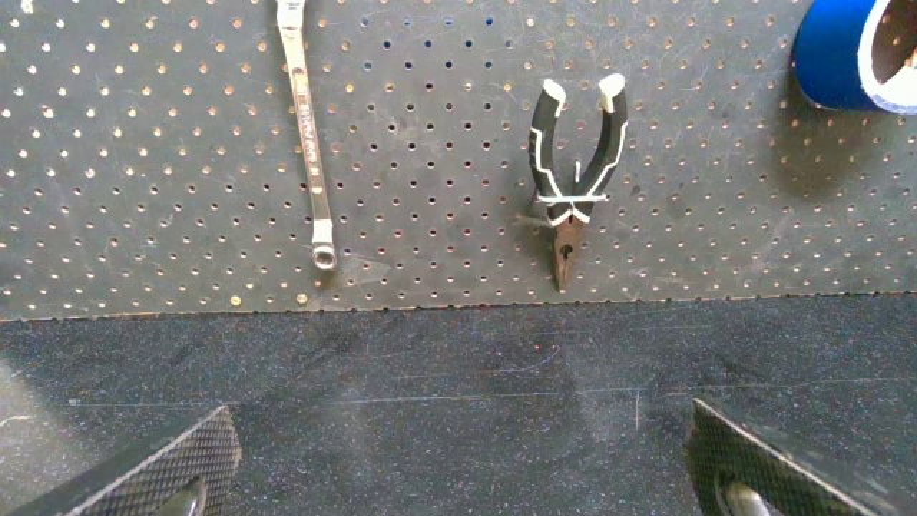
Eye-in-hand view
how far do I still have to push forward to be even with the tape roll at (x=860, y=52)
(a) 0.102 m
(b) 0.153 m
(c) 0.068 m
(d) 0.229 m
(d)

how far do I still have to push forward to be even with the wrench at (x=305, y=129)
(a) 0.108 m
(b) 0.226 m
(b)

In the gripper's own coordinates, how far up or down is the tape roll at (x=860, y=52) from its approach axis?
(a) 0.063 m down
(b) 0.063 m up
(b)

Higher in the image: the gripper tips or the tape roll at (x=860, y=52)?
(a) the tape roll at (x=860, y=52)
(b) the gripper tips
(a)

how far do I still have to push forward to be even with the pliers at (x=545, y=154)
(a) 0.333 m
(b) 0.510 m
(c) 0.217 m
(c)

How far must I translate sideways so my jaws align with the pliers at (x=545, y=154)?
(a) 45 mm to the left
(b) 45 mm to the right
(b)

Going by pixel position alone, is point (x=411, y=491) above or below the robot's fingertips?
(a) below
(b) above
(a)

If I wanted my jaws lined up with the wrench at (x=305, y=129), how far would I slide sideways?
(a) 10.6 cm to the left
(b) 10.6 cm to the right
(a)

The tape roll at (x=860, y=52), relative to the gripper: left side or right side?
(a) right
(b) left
(a)

